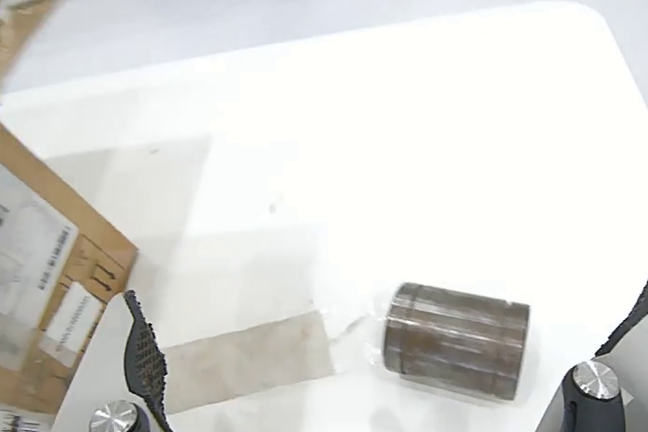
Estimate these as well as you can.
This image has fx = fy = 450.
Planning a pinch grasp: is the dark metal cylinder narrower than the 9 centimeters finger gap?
yep
